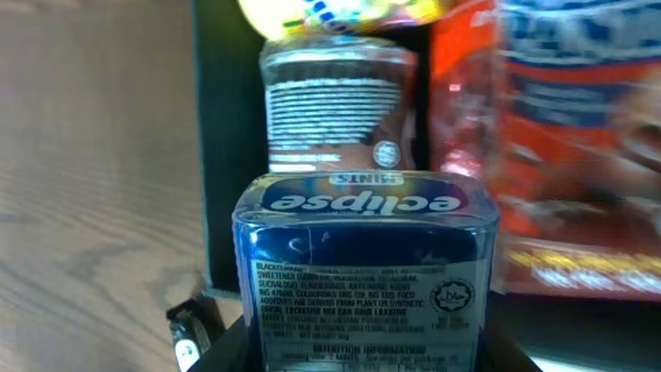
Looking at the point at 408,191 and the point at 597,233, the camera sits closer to the point at 408,191.
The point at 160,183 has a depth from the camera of 0.333 m.
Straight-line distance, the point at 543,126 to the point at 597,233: 0.032 m.
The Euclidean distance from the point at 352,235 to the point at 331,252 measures 0.004 m.
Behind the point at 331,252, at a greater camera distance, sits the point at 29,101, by 0.340 m.
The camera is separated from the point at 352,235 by 0.063 m.
